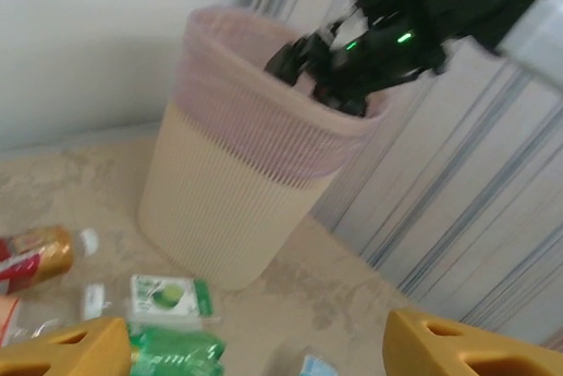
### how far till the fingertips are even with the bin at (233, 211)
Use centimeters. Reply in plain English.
Ignoring sideways offset, the bin at (233, 211) is ahead of the fingertips along the tool axis by 36.6cm.

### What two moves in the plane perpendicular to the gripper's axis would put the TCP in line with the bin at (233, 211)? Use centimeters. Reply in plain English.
To center the bin at (233, 211) on the tool axis, the gripper moves 2.2cm left and 18.8cm down.

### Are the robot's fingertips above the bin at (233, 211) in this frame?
No.

